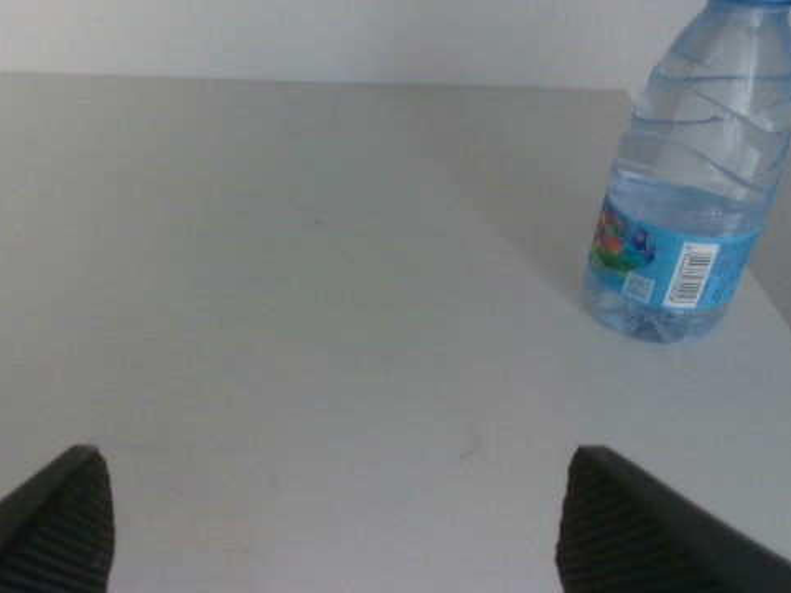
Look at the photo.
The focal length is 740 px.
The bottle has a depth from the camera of 30 cm.
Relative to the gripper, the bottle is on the right.
